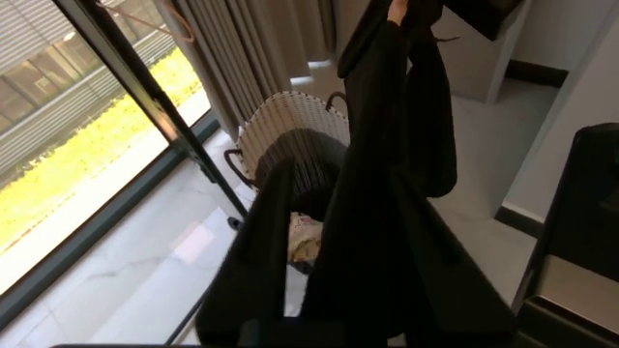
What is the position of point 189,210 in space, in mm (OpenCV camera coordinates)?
(-401, 127, 1080)

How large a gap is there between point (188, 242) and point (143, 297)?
0.640 ft

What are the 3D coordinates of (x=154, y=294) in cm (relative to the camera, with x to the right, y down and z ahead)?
(-45.0, 35.8, 93.2)

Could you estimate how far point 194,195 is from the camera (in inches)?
43.60

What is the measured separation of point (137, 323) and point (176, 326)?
0.390ft

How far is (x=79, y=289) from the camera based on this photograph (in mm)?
967

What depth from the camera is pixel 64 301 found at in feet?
3.122

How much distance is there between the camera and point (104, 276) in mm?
981

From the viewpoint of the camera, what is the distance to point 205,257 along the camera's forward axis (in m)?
0.973

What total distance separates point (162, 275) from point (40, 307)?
375 mm

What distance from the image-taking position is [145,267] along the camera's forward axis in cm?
98.3

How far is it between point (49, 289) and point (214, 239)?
1.721 feet

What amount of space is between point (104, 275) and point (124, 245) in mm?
104

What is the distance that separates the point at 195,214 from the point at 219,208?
81mm

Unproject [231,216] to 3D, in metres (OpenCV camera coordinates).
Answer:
(-0.249, 0.142, 1.050)

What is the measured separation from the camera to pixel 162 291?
36.70 inches

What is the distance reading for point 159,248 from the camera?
39.86 inches

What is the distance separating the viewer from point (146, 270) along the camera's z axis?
0.977 metres
